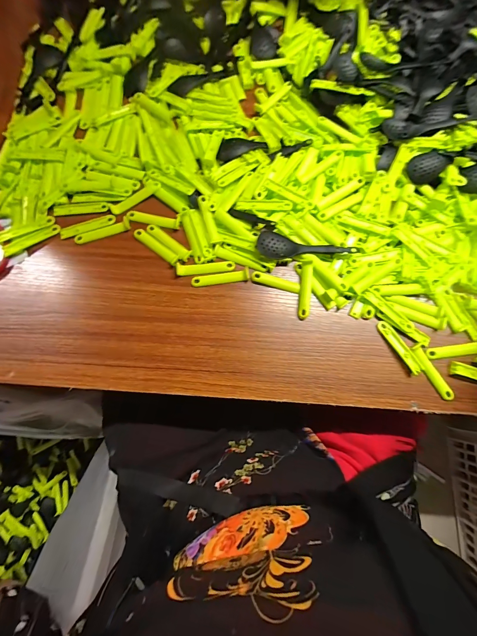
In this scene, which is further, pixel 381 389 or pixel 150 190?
pixel 150 190

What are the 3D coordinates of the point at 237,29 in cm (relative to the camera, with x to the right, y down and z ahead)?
(-0.2, -47.2, 49.2)

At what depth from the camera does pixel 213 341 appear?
386 millimetres

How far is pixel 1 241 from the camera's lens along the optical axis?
1.338 feet

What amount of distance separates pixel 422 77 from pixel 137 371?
591 millimetres

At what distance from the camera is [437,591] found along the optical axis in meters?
0.19

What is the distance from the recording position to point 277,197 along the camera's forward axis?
427 millimetres

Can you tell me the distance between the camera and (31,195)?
419 millimetres

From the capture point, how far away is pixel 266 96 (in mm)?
471

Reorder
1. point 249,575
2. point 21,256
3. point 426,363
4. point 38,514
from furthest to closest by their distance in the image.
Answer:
point 38,514, point 21,256, point 426,363, point 249,575

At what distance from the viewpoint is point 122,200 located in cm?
42.8

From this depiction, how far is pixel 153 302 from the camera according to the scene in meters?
0.40

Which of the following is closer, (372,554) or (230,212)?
(372,554)

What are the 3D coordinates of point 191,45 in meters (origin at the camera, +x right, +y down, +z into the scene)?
(-0.076, -0.439, 0.485)

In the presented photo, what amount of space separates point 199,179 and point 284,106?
18.6 centimetres

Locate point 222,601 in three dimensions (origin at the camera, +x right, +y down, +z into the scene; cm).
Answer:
(-1.1, 19.8, 21.1)

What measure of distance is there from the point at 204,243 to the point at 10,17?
452 mm

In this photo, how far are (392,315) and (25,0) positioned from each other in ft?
2.43

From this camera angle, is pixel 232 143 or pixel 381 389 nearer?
pixel 381 389

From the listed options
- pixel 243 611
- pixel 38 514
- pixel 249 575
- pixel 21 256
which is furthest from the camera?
pixel 38 514

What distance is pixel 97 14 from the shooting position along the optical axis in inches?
19.54

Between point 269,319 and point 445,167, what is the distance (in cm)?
32.7

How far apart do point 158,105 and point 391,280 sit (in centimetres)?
42.8
